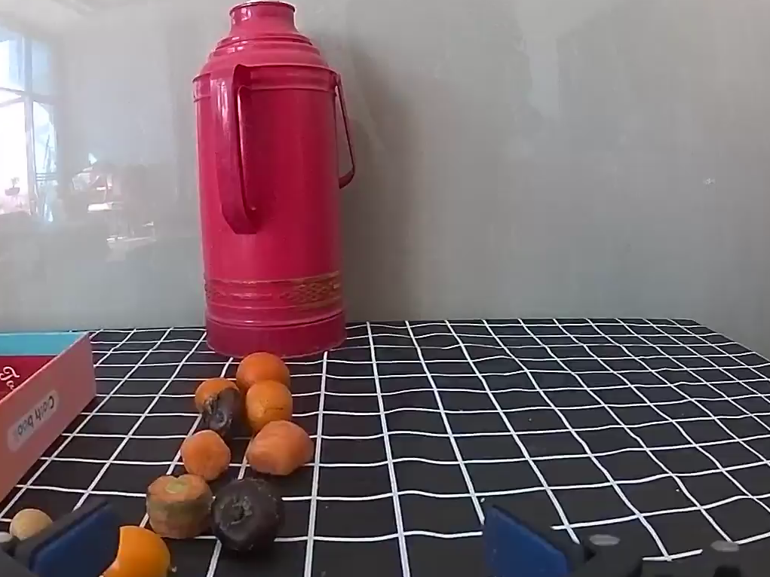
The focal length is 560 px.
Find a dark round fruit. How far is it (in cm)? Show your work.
Position in the image: (247, 509)
Edges: (247, 478), (247, 551)
Apparent size = 551 - 478 = 73 px
True size ≈ 3.7 cm
Depth = focal length * true size / apparent size = 560 * 3.7 / 73 = 28.4 cm
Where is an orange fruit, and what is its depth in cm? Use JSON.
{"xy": [138, 567], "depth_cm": 22.8}
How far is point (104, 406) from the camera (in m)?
0.45
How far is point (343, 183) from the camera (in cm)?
59.7
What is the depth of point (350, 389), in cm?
46.4
